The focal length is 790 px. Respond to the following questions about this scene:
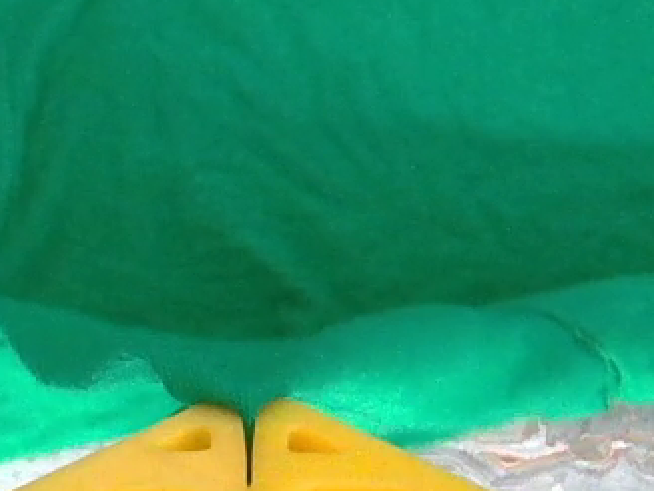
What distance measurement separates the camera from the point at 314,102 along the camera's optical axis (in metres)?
0.343

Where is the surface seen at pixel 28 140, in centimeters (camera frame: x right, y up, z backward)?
(-11.9, 4.1, -30.0)

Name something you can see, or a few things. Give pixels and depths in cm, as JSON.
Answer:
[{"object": "green t-shirt", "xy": [387, 34], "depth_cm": 35.9}]

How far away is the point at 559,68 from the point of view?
39.0 cm

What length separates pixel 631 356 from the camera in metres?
0.361

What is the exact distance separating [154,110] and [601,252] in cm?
21.9

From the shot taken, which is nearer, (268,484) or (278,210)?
(268,484)

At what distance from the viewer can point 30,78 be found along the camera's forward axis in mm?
301

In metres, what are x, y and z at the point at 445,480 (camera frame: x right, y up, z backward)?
(0.011, -0.021, -0.076)

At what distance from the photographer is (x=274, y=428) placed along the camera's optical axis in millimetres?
85

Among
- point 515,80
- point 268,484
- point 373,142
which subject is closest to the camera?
point 268,484

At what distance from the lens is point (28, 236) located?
29.7 centimetres

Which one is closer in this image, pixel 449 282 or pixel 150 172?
pixel 150 172

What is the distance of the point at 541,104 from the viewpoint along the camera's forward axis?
384mm

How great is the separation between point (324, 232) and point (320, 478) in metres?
0.265

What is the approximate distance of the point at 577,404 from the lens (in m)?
0.355

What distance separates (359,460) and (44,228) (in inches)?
9.82

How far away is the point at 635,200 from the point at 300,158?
0.562 ft
